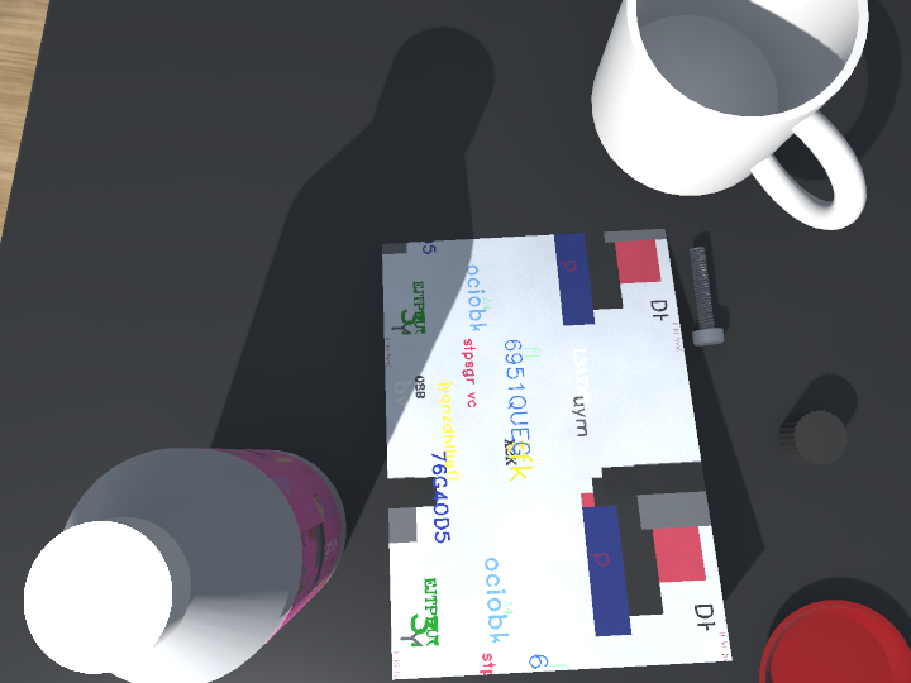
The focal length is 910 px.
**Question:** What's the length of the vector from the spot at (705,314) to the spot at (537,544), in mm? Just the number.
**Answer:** 109

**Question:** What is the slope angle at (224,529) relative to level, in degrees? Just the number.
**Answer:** 62

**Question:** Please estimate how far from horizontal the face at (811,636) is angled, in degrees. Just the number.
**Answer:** 0

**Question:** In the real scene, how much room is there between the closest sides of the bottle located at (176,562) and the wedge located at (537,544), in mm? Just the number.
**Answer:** 18

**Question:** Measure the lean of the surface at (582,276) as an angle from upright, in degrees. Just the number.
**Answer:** 75

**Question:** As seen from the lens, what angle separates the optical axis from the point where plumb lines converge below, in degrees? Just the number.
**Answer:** 7

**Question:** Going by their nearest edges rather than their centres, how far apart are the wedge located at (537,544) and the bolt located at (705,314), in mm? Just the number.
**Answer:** 6

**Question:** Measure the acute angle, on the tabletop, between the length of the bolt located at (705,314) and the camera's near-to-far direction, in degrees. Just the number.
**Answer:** 3

